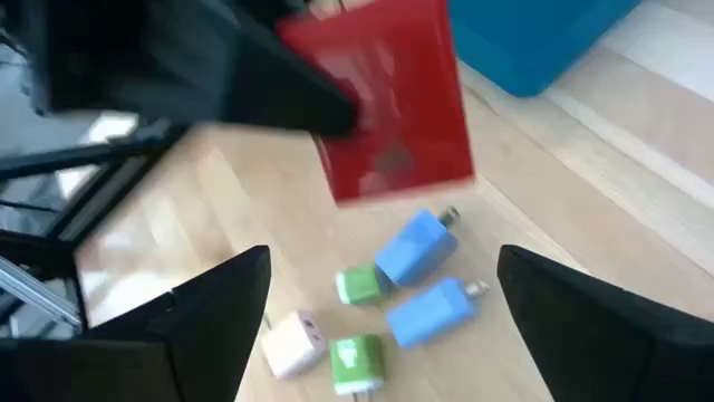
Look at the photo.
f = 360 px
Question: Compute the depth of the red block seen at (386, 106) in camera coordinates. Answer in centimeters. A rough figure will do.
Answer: 10 centimeters

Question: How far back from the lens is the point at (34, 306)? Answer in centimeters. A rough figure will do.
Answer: 47 centimeters

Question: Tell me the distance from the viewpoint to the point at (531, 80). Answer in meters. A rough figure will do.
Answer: 0.28 meters

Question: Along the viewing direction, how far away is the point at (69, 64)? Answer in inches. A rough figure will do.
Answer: 4 inches

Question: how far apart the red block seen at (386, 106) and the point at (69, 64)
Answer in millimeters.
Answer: 82 millimeters

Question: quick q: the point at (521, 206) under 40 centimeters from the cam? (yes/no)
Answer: yes

